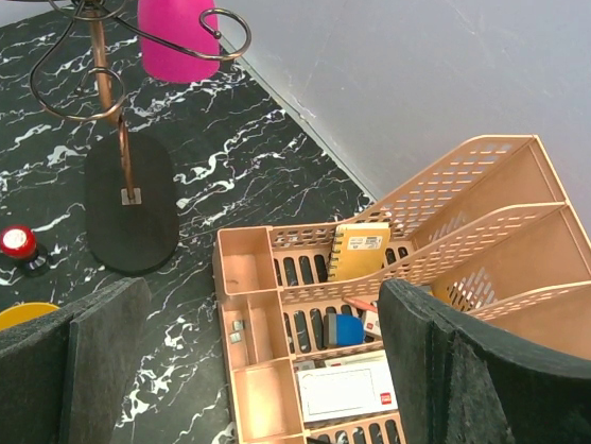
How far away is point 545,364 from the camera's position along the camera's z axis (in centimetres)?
7.2

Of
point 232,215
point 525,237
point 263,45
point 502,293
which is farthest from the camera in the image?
point 263,45

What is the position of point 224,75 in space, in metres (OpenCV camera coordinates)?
(-0.125, -0.255, 0.737)

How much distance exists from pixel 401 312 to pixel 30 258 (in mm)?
496

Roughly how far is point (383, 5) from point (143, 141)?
0.382 metres

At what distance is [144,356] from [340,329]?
0.828ft

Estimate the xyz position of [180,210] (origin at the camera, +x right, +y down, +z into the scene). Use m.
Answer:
(-0.167, -0.016, 0.602)

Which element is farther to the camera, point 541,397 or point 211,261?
point 211,261

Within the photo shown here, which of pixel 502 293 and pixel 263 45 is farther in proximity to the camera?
pixel 263 45

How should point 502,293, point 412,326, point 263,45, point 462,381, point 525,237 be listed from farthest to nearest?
point 263,45
point 502,293
point 525,237
point 412,326
point 462,381

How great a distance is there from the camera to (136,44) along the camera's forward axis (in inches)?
28.24

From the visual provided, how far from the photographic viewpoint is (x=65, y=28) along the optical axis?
69.3 centimetres

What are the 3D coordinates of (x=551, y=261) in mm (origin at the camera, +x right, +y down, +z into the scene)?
(264, 41, 435)

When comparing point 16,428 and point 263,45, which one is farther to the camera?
point 263,45

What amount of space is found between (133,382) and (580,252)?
50.3cm

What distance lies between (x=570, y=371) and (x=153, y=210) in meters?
0.560

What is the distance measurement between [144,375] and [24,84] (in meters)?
0.477

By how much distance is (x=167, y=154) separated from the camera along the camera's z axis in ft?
2.030

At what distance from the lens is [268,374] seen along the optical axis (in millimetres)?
508

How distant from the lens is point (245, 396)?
1.617ft

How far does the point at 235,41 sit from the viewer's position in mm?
775

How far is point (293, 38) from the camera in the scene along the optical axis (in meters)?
0.683

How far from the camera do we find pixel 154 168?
23.66 inches
